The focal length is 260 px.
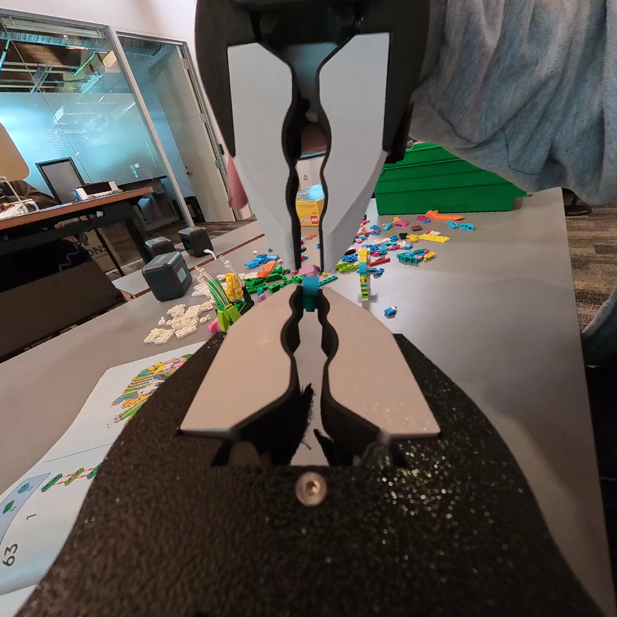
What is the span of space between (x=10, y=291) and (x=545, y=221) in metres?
0.889

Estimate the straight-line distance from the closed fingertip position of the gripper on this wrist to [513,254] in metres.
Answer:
0.345

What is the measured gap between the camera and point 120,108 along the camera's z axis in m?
3.151

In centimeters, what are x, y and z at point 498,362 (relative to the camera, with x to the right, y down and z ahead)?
(14.9, 4.3, 20.4)

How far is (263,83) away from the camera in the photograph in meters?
0.106

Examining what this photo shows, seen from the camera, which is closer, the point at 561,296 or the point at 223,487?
the point at 223,487

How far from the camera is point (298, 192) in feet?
2.528

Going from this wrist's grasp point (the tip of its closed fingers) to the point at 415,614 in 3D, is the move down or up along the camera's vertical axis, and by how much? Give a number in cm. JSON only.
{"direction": "down", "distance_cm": 5.3}

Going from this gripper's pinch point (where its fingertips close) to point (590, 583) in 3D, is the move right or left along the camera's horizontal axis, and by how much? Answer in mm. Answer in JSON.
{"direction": "right", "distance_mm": 114}

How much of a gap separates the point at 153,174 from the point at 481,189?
4254 millimetres

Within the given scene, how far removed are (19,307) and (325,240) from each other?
0.592m

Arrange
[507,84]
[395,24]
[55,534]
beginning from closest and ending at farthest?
[395,24], [55,534], [507,84]

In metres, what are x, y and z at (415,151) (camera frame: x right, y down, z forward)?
(0.214, -0.315, 0.520)

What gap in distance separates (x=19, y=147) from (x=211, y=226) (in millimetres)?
2488

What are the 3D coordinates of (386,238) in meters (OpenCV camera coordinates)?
(0.144, -0.129, 0.477)

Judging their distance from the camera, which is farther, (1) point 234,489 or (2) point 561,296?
(2) point 561,296

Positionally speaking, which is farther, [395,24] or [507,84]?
[507,84]

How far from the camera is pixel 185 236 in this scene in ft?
1.970

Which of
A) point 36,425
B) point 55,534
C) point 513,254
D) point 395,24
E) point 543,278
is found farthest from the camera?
point 513,254

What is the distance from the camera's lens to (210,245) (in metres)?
0.626

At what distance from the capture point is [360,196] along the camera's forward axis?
110 millimetres

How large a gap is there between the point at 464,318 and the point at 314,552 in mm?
265

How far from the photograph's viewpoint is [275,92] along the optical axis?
4.17 inches

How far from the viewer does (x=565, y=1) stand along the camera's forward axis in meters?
0.154

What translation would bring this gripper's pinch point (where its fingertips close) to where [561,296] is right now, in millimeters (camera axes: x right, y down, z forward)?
(250, -2, 112)

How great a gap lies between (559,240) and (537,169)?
0.658 ft

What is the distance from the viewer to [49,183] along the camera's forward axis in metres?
1.969
